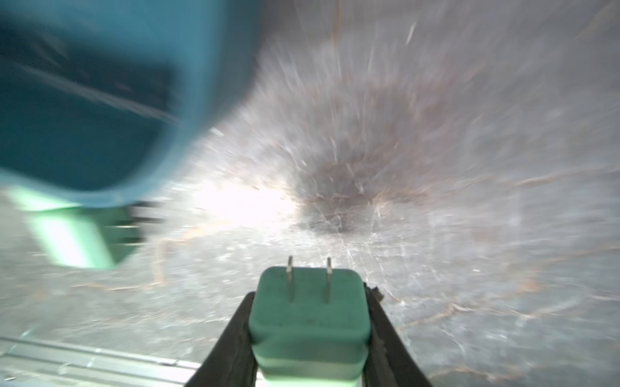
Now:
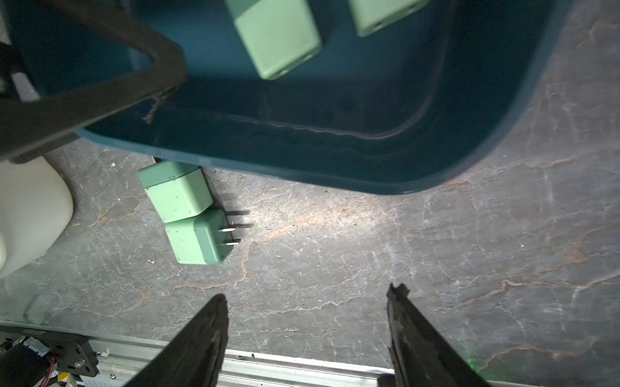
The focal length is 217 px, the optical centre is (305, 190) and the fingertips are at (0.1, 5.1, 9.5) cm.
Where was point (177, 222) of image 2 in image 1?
[52, 212]
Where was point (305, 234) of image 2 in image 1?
[231, 237]
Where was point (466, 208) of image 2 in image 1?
[421, 224]
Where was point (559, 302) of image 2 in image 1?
[504, 330]
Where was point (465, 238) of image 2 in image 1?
[416, 257]
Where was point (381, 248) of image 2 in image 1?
[321, 260]
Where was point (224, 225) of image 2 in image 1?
[121, 220]
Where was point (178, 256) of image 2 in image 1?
[58, 255]
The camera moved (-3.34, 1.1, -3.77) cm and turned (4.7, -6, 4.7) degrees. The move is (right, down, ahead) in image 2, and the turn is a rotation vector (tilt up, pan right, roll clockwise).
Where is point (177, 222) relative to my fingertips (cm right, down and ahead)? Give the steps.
In image 1: (52, 212)
Lens distortion: small
Without the rotation = (52, 212) rotated by (-4.7, 6, -4.7) degrees = (100, 245)
Disparity in x = 100 - 177 = -77 px
Pixels from centre = 100 - 305 = -205 px
Depth = (focal length × move right - pixels from centre × move ahead) / disparity = (217 × (-3.34) - (-205) × (-3.77)) / (-77) = (-724.78 - 772.85) / (-77) = -1497.63 / (-77) = 19.4 cm
Right of the camera ≈ -11.4 cm
Down from the camera ≈ 2.7 cm
Offset = (right, down, depth) - fingertips = (-11.4, 2.7, 19.4) - (0.1, 5.1, 9.5) = (-11.5, -2.4, 9.9) cm
Is that point where the fingertips would close? no
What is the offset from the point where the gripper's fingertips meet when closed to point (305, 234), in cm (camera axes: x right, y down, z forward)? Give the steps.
In image 1: (231, 237)
Lens distortion: small
Without the rotation = (231, 237) rotated by (-4.7, 6, -4.7) degrees = (259, 259)
Disparity in x = 259 - 305 = -46 px
Pixels from centre = 259 - 305 = -46 px
Depth = (focal length × move right - pixels from centre × move ahead) / disparity = (217 × (-3.34) - (-46) × (-3.77)) / (-46) = (-724.78 - 173.42) / (-46) = -898.2 / (-46) = 19.5 cm
Right of the camera ≈ 0.0 cm
Down from the camera ≈ 3.7 cm
Offset = (right, down, depth) - fingertips = (0.0, 3.7, 19.5) - (0.1, 5.1, 9.5) = (-0.1, -1.4, 10.0) cm
Is that point where the fingertips would close? no
